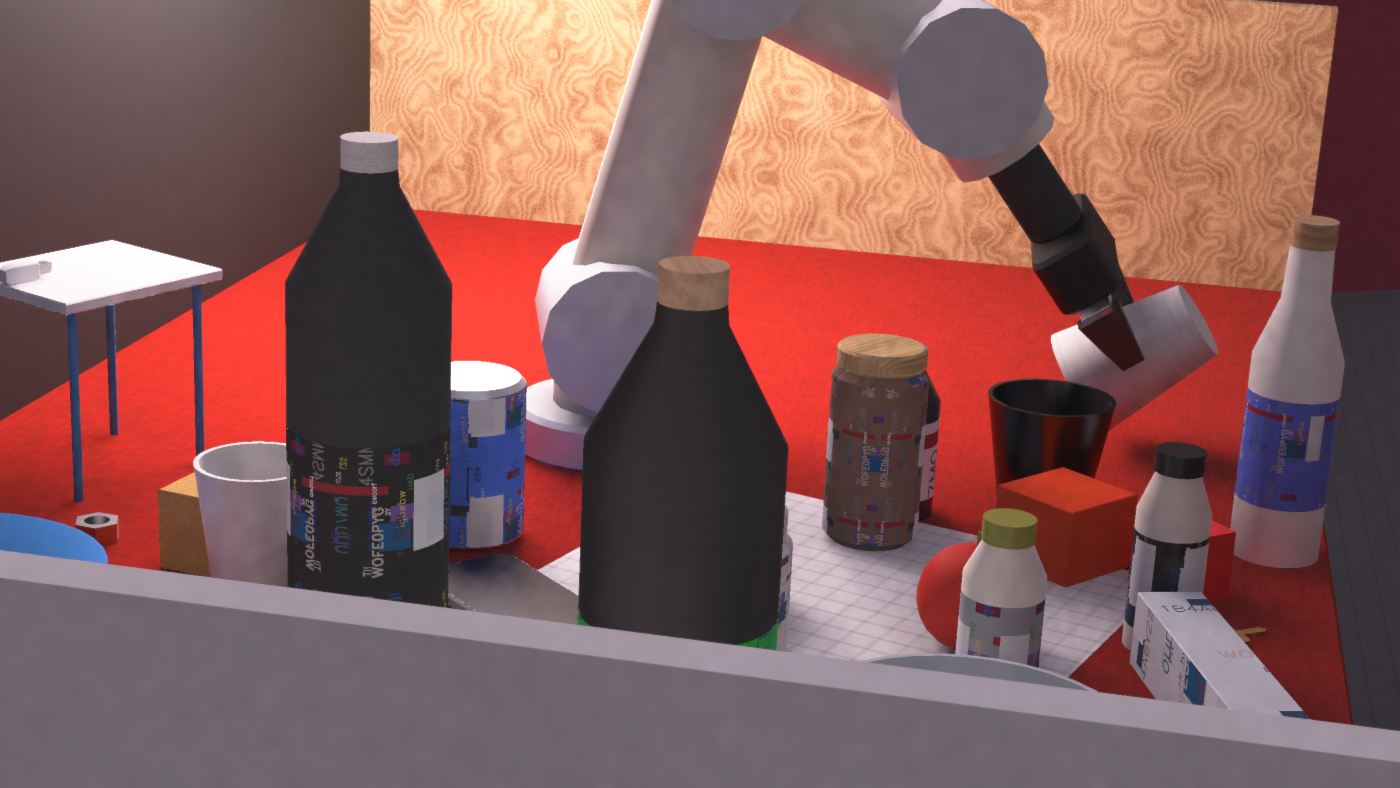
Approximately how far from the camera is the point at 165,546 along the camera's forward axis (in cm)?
140.5

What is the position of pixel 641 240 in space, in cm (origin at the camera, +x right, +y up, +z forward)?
(-4.1, 10.9, 159.3)

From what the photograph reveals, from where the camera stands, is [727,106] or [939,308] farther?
[939,308]

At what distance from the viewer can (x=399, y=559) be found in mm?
1197

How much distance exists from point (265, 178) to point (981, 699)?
159.9 centimetres

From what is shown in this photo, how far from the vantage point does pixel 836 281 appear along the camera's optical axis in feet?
7.166

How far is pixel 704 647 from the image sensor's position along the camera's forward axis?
25.46 inches

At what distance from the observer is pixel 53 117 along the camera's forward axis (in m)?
1.700

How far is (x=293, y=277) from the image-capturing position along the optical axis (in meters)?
1.173

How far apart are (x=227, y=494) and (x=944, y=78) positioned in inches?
22.91

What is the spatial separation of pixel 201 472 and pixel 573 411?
376mm

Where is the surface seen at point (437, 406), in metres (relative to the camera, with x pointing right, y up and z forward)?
(-0.139, -0.007, 1.191)

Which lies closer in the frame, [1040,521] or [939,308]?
[1040,521]

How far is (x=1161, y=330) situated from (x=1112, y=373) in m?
0.048

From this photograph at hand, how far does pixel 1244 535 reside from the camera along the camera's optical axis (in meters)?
1.509

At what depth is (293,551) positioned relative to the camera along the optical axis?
1.211 meters

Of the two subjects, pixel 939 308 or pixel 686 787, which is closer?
pixel 686 787
